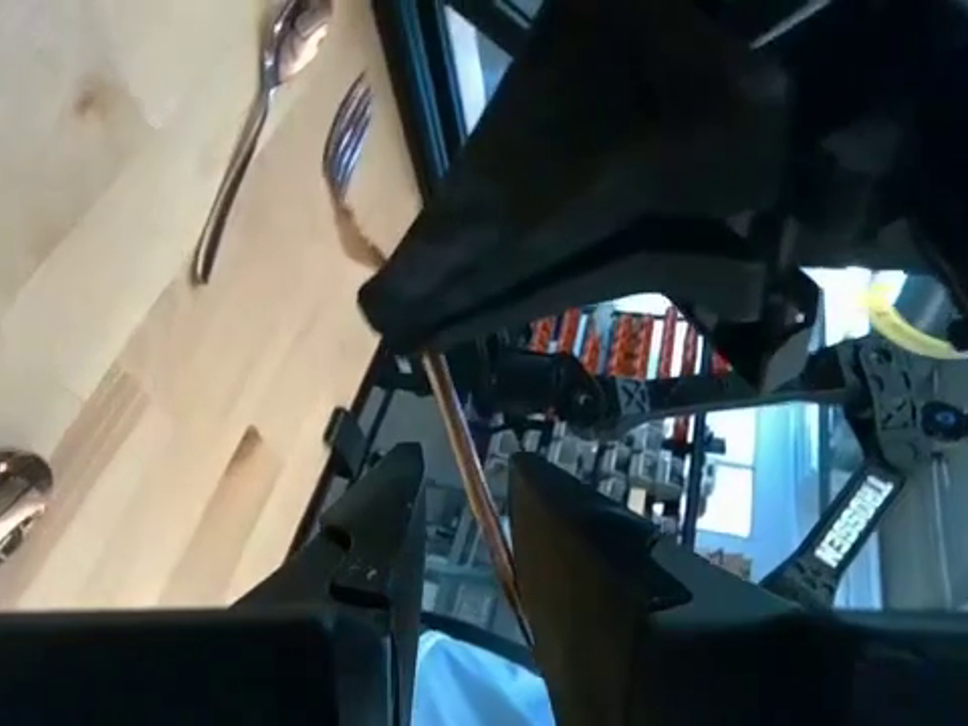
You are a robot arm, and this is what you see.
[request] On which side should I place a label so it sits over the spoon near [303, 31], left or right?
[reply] left
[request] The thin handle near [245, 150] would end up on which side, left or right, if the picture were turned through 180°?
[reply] right
